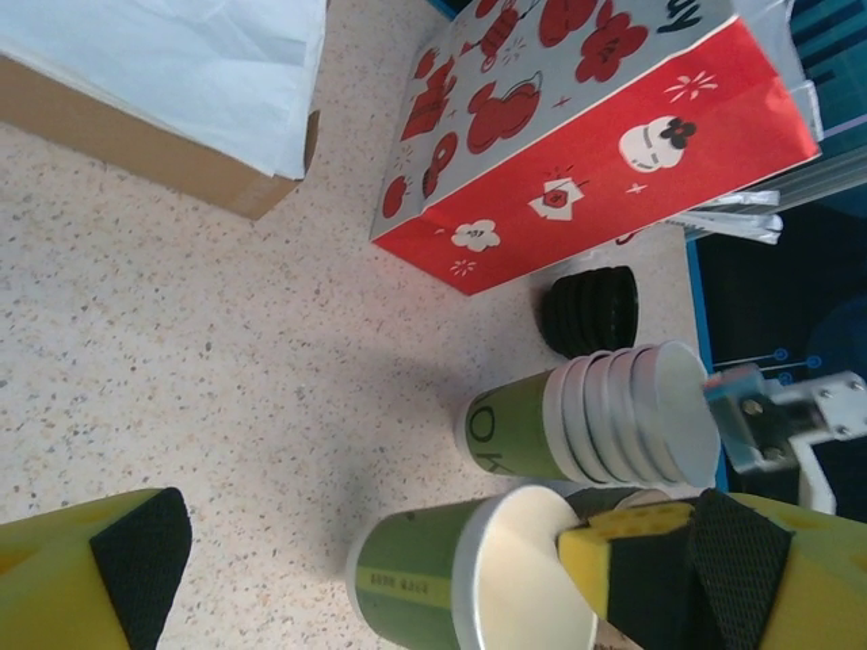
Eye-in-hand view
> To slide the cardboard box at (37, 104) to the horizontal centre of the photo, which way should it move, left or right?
Right
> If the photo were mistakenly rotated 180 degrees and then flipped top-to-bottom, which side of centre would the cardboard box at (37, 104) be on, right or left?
Right
